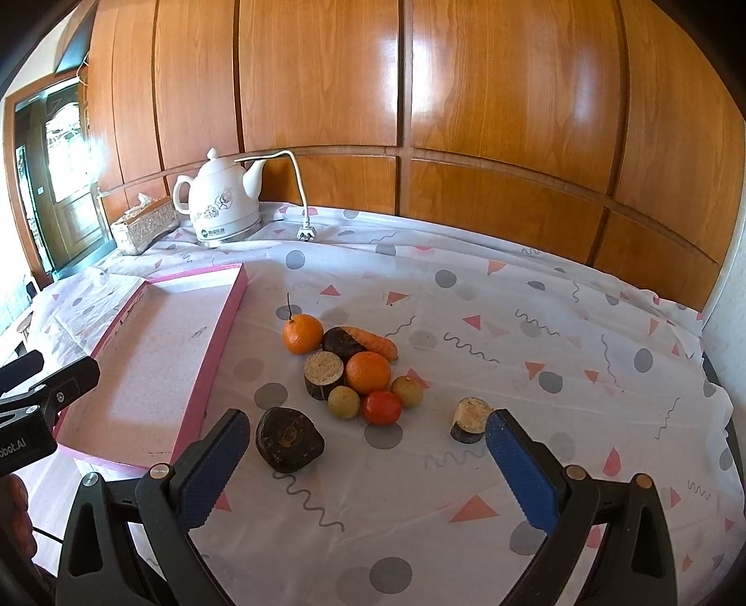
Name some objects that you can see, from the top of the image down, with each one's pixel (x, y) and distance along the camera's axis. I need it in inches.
white electric kettle: [223, 207]; 18.2 in
tissue box: [140, 225]; 20.2 in
kettle base: [245, 233]; 20.6 in
white power plug: [306, 233]; 18.5 in
orange fruit: [303, 334]; 10.5 in
cut eggplant piece: [336, 340]; 10.6 in
orange carrot: [383, 346]; 10.5 in
pink white box: [158, 359]; 10.4 in
cut eggplant piece: [323, 371]; 9.3 in
orange fruit: [366, 372]; 9.2 in
small green-yellow fruit: [410, 392]; 9.1 in
small green-yellow fruit: [343, 402]; 8.6 in
red tomato: [381, 408]; 8.5 in
cut eggplant piece: [471, 414]; 8.2 in
cut eggplant piece: [288, 440]; 7.3 in

